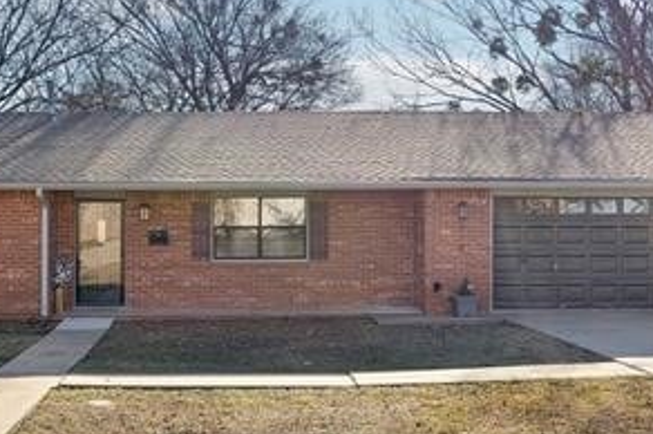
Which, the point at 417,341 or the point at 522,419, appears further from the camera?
the point at 417,341

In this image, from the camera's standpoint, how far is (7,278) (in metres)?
14.0

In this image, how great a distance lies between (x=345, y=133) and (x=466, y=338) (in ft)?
20.0

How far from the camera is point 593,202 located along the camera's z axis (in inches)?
628

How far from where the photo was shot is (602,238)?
52.5 feet

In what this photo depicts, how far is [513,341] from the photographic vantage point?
40.7 feet

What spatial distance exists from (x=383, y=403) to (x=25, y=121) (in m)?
11.4

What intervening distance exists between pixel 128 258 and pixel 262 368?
4979 mm

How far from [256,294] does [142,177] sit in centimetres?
273

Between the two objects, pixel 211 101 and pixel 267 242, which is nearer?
pixel 267 242

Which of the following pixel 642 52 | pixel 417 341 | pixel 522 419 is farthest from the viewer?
pixel 642 52

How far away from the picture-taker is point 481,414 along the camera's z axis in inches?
323

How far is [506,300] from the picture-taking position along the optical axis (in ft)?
51.7

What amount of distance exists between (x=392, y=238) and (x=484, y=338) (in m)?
3.21

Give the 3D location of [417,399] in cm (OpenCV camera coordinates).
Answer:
(86, 178, 891)

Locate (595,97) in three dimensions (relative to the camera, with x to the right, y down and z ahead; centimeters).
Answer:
(861, -387, 3023)

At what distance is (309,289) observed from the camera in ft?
49.6

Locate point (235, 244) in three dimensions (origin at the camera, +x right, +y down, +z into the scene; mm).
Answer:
(-1535, 470, 14973)

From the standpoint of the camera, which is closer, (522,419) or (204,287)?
(522,419)

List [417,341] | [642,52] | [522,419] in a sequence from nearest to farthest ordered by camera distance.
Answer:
[522,419]
[417,341]
[642,52]

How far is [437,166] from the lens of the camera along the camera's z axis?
1548 centimetres

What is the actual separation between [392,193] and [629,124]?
625 cm

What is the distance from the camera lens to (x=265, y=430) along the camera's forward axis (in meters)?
7.47
